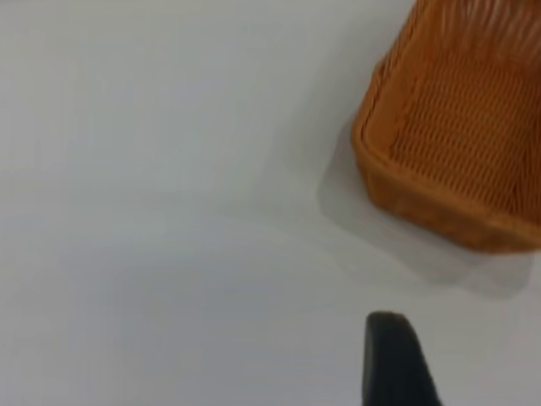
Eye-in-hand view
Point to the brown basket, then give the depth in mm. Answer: <487, 120>, 639 mm
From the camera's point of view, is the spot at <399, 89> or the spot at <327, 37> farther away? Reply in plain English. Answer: The spot at <327, 37> is further away.
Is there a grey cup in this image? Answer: nope
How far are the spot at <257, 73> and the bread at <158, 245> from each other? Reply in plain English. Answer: I can't find the bread in this picture.
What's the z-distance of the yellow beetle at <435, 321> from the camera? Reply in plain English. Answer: This photo doesn't show any yellow beetle.
